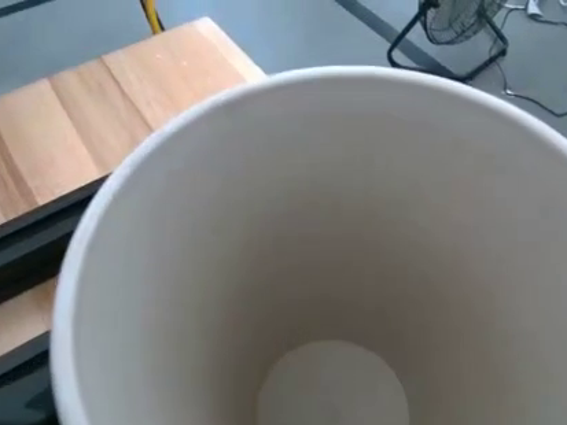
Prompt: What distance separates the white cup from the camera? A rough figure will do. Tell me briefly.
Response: Its depth is about 0.13m.

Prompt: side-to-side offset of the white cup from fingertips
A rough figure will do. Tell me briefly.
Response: Close to 0.01m right.

